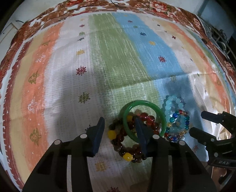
Prompt: What's the distance to point (64, 39) from the camera position in inches?
Response: 7.9 in.

Prompt: Range to the striped cloth at (112, 62) in inches?
Response: 7.1 in.

Prompt: How much is the distance from the striped cloth at (112, 62) to point (156, 58) in inches?
Response: 4.4 in.

Prompt: Please tell me the depth of point (44, 116) as seen from the camera. Report lengths in inches.
Response: 4.9 in.

Prompt: How far is point (119, 121) from me, looking through this camera in inches?
Response: 5.5 in.

Prompt: What's the depth of point (156, 58) in this frame in inches?
Response: 7.8 in.

Prompt: Which one is more in the foreground, point (176, 134) or point (99, 161)?
Response: Point (99, 161).

